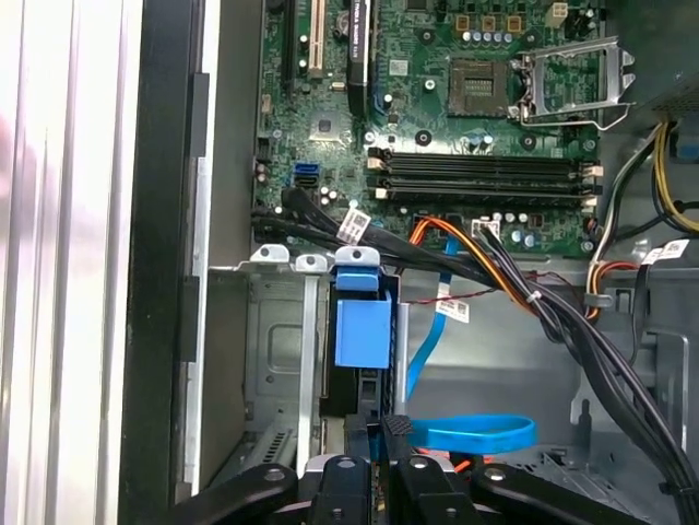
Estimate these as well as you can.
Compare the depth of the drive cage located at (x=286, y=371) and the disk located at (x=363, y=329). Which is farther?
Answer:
the drive cage
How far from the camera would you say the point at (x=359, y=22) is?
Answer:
24.4 cm
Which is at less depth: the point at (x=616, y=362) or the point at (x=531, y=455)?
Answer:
the point at (x=616, y=362)
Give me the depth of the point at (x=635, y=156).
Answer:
29.7 cm
